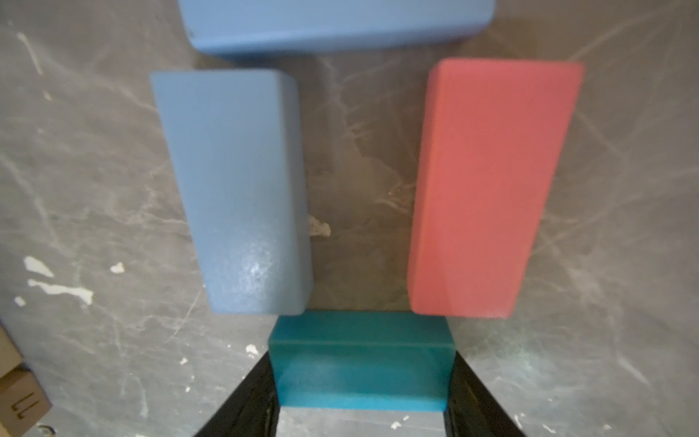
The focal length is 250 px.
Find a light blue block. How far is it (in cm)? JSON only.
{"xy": [229, 114], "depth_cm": 5.5}
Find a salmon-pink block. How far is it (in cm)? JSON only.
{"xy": [477, 267], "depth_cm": 6.4}
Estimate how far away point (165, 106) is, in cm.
5.4
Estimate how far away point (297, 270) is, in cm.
6.8
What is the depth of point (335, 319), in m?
0.085
